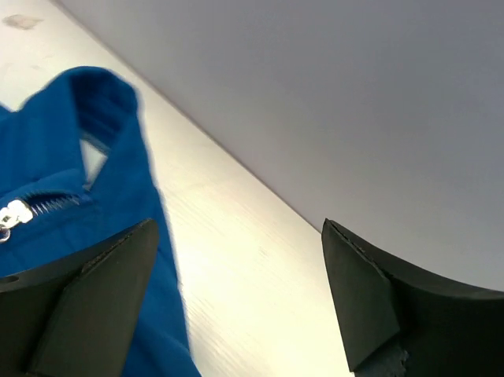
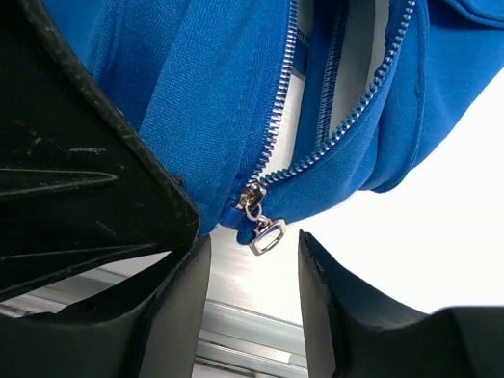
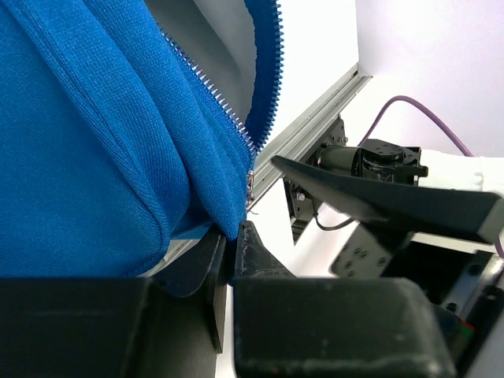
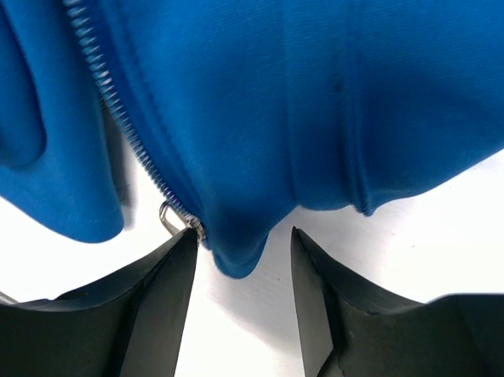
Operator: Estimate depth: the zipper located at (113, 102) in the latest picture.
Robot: 0.113 m.
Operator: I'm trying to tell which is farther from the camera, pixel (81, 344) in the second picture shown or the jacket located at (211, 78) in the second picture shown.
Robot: The jacket located at (211, 78) in the second picture shown.
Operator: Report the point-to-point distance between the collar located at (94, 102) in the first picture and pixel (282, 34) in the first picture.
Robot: 0.196 m.
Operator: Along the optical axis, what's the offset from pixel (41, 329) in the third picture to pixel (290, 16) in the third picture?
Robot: 0.351 m.
